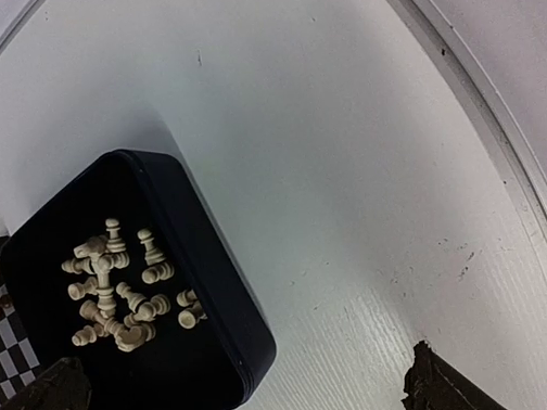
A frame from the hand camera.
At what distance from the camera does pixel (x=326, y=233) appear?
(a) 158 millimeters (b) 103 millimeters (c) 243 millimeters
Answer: c
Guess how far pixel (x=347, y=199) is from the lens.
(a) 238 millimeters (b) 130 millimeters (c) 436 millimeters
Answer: a
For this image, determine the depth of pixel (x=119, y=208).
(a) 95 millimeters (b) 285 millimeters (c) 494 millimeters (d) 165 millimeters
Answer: b
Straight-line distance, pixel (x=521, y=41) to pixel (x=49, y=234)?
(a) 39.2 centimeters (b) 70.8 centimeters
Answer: a
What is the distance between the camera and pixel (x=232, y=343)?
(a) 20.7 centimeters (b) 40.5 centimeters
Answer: a
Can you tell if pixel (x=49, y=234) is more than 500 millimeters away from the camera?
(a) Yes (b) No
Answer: b
